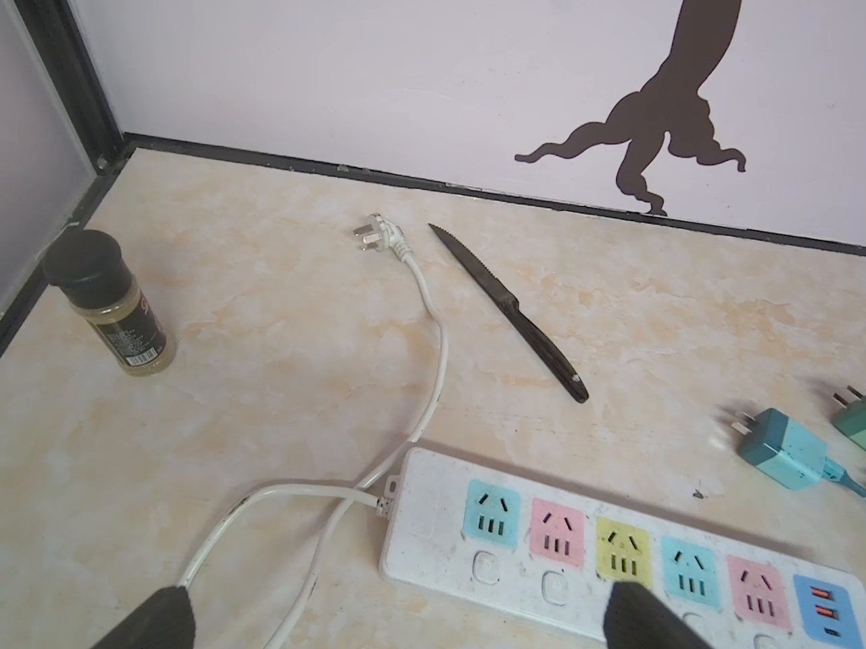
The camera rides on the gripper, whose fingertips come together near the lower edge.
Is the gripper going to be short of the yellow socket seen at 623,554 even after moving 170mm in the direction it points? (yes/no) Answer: no
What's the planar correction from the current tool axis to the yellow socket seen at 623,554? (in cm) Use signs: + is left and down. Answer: (-14.3, 14.2)
